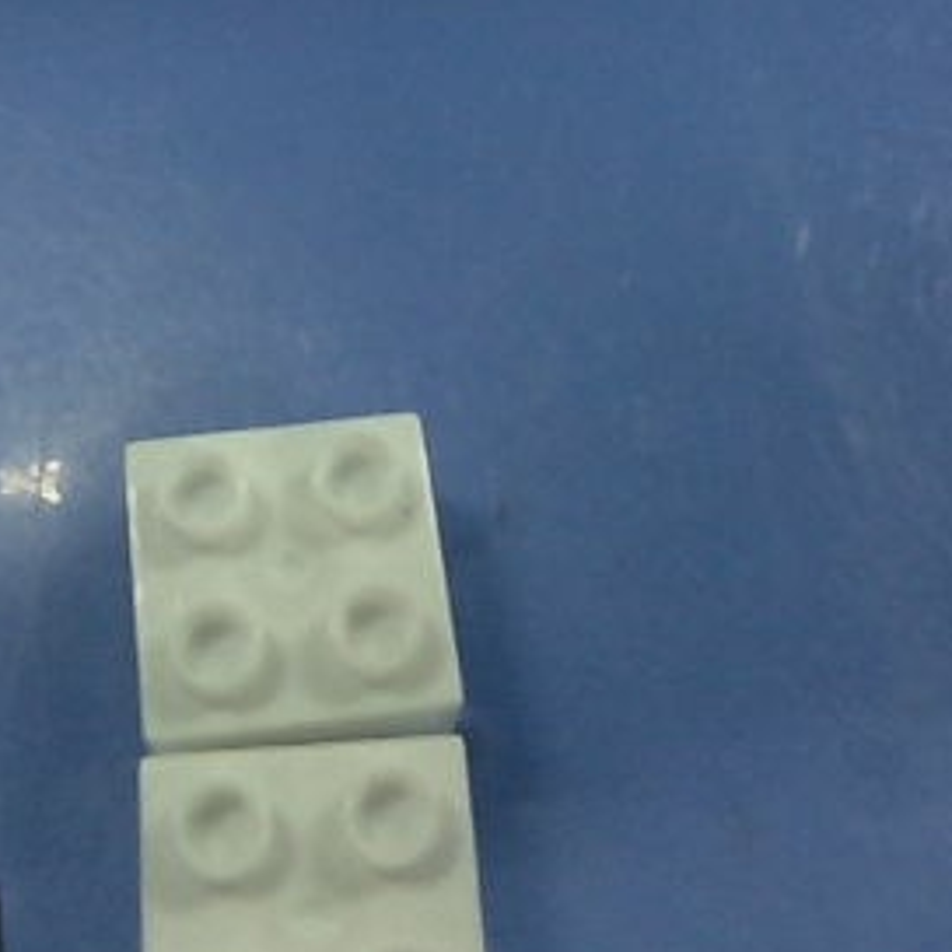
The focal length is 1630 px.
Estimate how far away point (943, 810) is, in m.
0.178
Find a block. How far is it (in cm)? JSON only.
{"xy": [309, 869], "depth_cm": 15.5}
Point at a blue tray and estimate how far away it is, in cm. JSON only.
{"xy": [785, 8], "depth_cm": 22.6}
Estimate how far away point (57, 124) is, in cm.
21.3
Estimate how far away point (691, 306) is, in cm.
20.5
